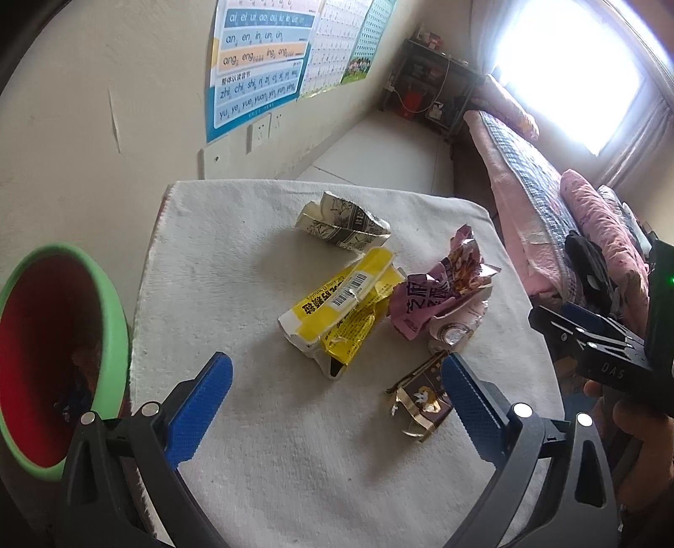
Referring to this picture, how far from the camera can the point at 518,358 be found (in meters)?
0.28

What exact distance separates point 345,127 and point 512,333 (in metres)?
1.41

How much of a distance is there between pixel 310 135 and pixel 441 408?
3.394 feet

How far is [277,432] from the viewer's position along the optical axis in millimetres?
177

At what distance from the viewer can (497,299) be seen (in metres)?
0.33

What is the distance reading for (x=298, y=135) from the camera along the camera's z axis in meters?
0.82

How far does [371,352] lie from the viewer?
236 mm

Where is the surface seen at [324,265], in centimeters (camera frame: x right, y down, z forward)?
(-1.4, -1.9, 27.1)

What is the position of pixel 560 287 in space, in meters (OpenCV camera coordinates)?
(0.435, 0.006, 0.368)

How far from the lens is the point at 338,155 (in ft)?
3.98

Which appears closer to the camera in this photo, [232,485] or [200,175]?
[232,485]

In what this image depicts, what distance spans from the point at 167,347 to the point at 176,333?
0.051 feet

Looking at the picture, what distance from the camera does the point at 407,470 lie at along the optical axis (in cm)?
18.2

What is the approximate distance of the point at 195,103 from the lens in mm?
320

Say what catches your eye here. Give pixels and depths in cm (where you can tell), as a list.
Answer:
- pink snack bag (438, 295): 22.9 cm
- green-rimmed red bin (63, 346)
- brown wrapper (421, 396): 20.0 cm
- cloth-covered tabletop (236, 270): 24.0 cm
- yellow wrapper (341, 308): 20.0 cm
- crumpled grey-printed paper (341, 224): 26.8 cm

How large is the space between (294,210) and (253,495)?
0.30 metres

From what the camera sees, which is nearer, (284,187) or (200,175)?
(284,187)

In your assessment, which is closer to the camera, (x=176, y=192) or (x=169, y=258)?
(x=169, y=258)
